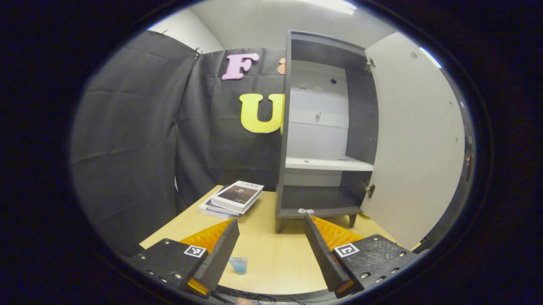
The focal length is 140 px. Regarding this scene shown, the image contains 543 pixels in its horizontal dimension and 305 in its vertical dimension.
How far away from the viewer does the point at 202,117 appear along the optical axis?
871 mm

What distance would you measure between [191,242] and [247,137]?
84.7 cm

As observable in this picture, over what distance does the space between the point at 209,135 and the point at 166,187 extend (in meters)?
0.546

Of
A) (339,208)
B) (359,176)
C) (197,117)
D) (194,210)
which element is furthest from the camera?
(197,117)

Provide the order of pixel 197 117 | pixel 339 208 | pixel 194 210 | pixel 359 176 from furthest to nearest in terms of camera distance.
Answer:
pixel 197 117 > pixel 194 210 > pixel 359 176 > pixel 339 208

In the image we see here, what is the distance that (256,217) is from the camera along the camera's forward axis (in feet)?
1.934

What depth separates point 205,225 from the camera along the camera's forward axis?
47.8 centimetres

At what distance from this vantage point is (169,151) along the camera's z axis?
76.4 cm

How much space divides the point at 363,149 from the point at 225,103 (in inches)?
36.66

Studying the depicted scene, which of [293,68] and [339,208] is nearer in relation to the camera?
[339,208]

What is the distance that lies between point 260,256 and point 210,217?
13.04 inches

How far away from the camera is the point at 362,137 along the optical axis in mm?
525

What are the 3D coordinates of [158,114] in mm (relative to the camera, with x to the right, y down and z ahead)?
(-765, -313, 649)

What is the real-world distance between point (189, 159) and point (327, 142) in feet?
3.097

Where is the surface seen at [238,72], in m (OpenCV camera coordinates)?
(-0.260, -0.758, 0.882)

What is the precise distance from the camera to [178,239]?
333mm

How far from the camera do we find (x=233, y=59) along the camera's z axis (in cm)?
86.6

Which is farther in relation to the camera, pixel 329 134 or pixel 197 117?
pixel 197 117

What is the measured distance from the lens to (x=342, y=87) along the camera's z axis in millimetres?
637

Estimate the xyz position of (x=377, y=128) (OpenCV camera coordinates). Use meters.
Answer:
(0.419, -0.119, 0.399)

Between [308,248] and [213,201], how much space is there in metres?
0.459

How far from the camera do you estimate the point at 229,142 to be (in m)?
0.896

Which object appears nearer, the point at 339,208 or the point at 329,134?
the point at 339,208
